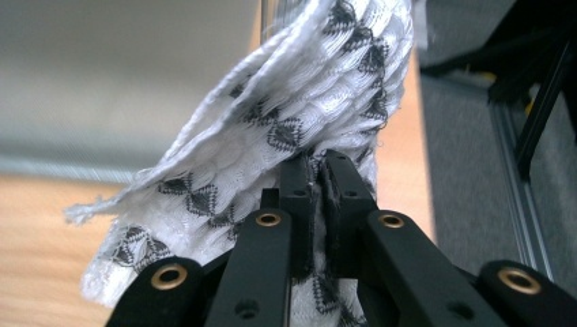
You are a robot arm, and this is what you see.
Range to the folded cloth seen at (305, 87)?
Around 10.7 cm.
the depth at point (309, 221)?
Around 8.1 cm.
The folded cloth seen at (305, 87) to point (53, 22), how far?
Around 23.3 cm.
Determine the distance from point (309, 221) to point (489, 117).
Around 128.9 cm.
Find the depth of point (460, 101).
Around 113.5 cm.
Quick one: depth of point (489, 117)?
Around 110.9 cm.
